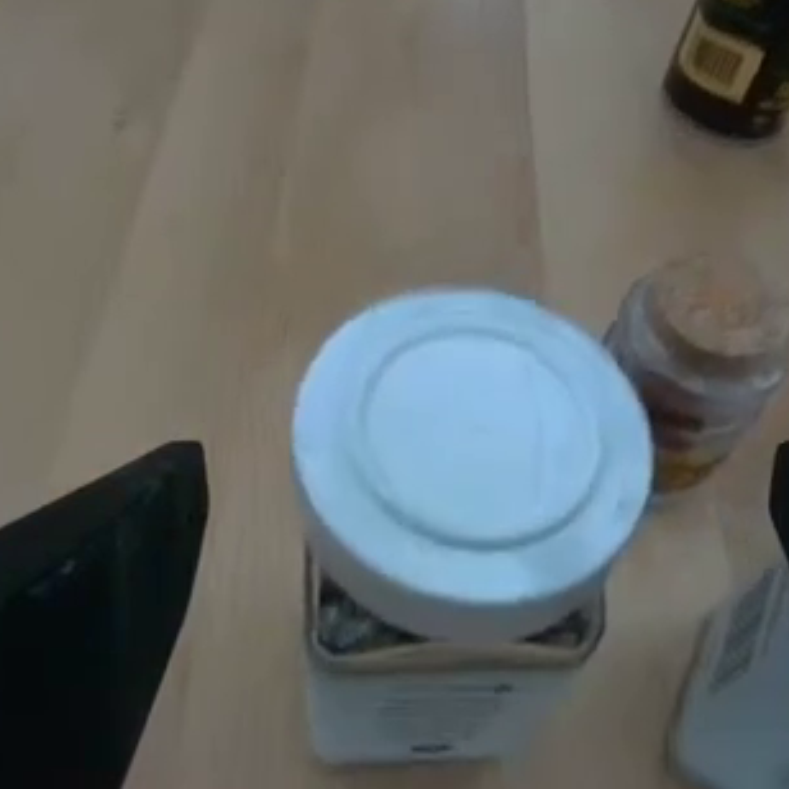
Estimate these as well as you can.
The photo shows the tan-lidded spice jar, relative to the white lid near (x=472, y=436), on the right.
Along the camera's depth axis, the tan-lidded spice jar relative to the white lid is farther.
